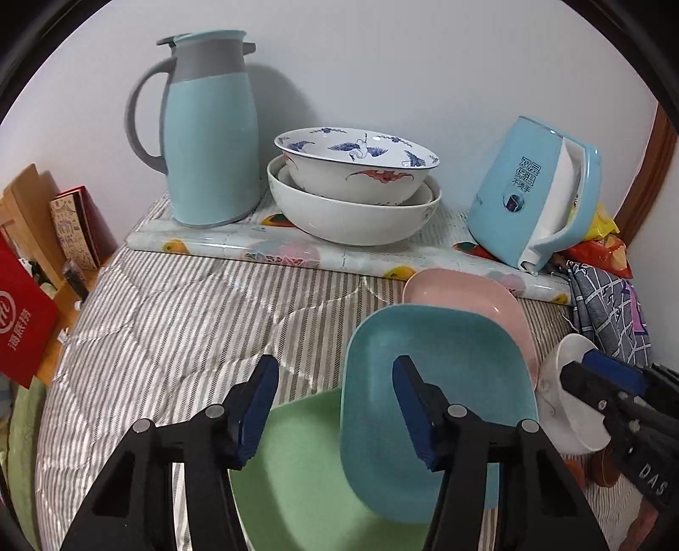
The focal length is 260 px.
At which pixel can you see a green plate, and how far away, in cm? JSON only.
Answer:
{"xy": [305, 475], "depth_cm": 14.6}

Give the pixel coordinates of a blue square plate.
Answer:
(441, 382)

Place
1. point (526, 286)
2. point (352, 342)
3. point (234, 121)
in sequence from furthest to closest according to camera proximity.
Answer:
point (526, 286), point (234, 121), point (352, 342)

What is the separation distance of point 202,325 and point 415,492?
0.212 m

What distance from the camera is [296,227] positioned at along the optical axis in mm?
290

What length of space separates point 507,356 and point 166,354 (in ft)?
0.918

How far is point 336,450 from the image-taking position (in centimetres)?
15.7

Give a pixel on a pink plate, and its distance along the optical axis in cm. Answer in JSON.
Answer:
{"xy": [462, 293], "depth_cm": 25.1}

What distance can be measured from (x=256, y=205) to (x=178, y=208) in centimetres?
10.4

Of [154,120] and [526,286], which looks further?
[154,120]

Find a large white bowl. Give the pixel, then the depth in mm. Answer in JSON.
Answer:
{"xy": [352, 216], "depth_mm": 209}

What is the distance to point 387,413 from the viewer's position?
0.151 m

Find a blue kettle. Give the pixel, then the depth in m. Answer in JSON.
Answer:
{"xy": [530, 191], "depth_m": 0.227}

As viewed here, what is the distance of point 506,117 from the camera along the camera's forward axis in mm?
265

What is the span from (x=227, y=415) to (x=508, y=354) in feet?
0.616

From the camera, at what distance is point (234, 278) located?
249 mm

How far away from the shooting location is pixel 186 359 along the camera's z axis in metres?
0.191

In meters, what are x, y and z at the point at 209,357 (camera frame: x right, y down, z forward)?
(-0.106, 0.053, 0.196)

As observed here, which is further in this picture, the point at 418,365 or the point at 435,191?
the point at 435,191

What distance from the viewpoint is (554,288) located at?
255 mm

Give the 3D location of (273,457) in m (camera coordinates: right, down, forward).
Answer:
(-0.042, 0.111, 0.150)

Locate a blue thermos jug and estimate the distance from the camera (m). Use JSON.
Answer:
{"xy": [212, 140], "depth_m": 0.215}

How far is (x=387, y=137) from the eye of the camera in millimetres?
302
